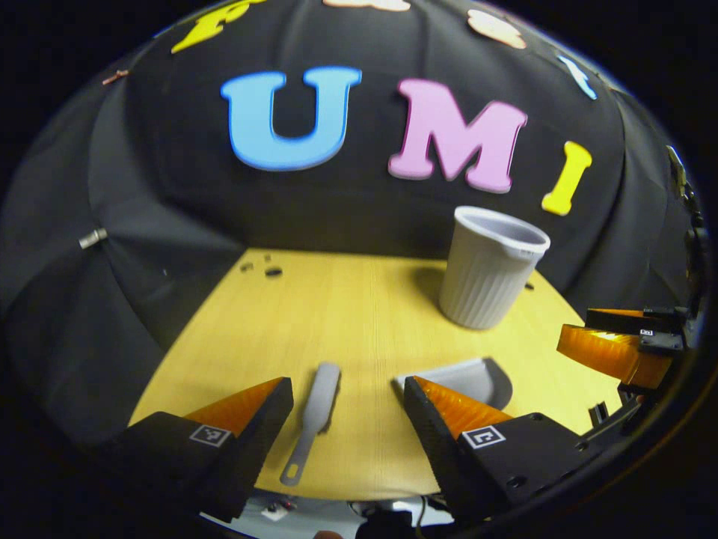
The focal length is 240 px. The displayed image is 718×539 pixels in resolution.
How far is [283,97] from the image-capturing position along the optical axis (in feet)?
1.317

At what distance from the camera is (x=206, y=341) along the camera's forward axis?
1.384 feet

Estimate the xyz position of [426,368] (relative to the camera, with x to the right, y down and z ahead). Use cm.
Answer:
(13.2, 21.6, 41.3)

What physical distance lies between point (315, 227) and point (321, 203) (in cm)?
8.5

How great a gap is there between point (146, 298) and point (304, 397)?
0.711 metres

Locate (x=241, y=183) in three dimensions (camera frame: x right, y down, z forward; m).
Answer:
(-0.318, -0.269, 0.561)

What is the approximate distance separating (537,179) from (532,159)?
0.221 ft

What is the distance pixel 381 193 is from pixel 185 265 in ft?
2.336

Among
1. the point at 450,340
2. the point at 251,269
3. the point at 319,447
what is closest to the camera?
the point at 319,447

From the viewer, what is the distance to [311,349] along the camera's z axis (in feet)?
1.463

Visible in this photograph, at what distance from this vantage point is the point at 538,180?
0.495 meters

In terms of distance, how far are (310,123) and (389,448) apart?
737 millimetres

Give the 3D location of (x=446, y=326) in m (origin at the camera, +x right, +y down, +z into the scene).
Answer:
(0.206, 0.150, 0.524)

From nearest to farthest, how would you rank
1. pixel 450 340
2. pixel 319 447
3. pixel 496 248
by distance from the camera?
pixel 319 447 → pixel 496 248 → pixel 450 340

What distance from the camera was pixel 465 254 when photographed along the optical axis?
42.2 cm

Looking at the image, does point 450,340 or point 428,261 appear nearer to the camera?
point 450,340

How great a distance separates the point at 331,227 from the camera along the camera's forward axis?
674 millimetres

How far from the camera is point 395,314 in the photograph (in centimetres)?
55.9

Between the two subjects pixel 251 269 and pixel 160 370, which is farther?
pixel 251 269

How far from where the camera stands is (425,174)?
0.542 meters

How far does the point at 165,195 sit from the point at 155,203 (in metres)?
0.052

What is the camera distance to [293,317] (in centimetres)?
52.8

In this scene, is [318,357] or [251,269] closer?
[318,357]
